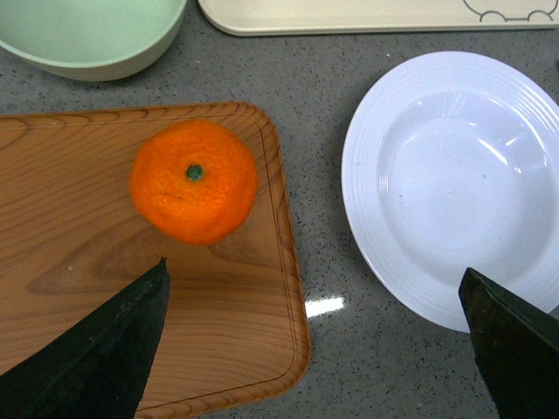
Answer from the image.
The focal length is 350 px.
> Could you estimate how far the plate at column 451, row 178 is from the fingertips of the gripper in millimetres?
236
> The orange at column 195, row 175: left or right of the hand?
left
> Side offset from my fingertips to the wooden board at column 76, row 242 in millimetres?
144 to the left
> Can you tell how far the wooden board at column 76, row 242 is from the camera in millimetres?
228
> gripper pushed 100 millimeters where it points... still short of the orange at column 195, row 175?
no
